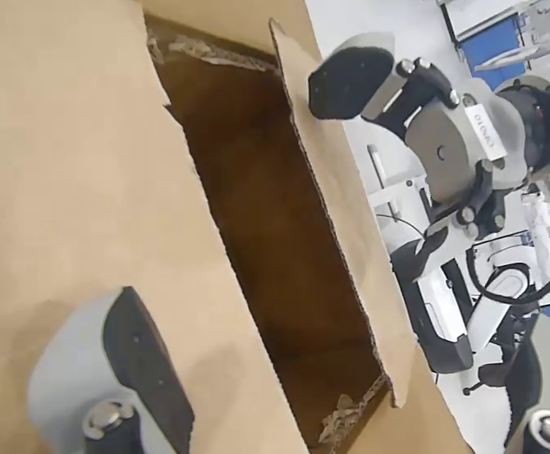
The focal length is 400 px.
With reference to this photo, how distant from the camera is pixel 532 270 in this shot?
1654mm

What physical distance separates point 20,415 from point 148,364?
4.2cm

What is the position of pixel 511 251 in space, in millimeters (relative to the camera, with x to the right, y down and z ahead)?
(1176, 105, 1818)

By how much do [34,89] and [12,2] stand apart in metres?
0.03

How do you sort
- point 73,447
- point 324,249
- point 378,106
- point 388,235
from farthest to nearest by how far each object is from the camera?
1. point 388,235
2. point 324,249
3. point 378,106
4. point 73,447

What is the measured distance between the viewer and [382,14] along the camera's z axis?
3.44m

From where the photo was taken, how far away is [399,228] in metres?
2.34

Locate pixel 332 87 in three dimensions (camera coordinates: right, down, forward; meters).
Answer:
(0.033, -0.079, 0.236)

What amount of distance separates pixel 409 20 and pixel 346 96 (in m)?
4.62

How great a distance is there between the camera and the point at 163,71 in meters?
0.23

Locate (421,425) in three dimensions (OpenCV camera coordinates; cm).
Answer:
(11.0, 15.0, 26.6)

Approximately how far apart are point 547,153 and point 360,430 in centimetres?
21.9

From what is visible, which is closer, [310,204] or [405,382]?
[405,382]

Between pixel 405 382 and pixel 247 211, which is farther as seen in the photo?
pixel 247 211

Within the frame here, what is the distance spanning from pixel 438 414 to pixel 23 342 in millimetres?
298

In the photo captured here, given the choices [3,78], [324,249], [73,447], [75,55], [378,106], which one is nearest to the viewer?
[73,447]

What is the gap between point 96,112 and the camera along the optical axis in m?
0.16

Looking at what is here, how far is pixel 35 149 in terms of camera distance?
0.14m

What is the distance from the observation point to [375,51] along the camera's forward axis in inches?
8.51

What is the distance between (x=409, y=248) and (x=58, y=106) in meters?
2.03

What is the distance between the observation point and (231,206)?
388 mm

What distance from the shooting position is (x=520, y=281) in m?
1.67

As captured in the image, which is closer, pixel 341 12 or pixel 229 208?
pixel 229 208
